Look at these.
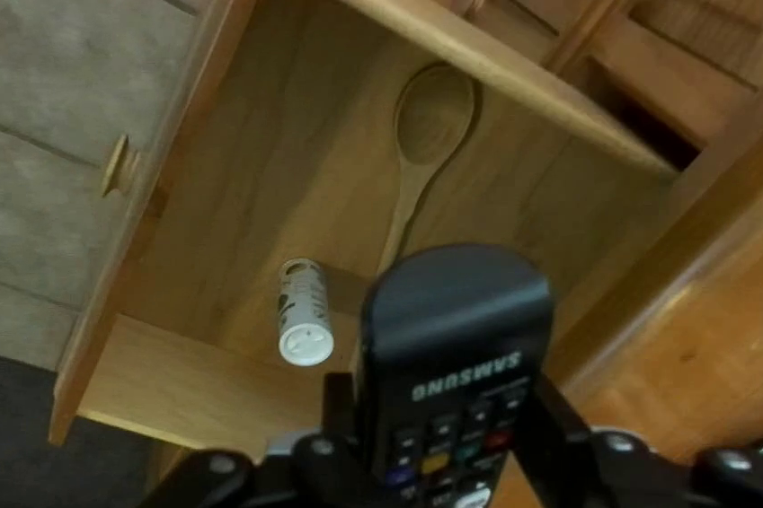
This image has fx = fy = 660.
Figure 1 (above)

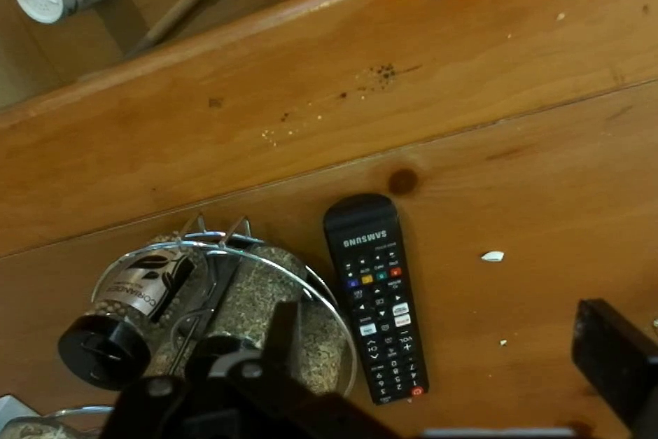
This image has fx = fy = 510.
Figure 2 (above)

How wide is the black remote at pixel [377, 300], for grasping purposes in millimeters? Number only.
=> 42
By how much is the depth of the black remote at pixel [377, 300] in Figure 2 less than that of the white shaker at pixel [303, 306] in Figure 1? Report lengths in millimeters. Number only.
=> 178
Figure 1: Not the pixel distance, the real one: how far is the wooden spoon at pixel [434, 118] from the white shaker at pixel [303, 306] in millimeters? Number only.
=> 169
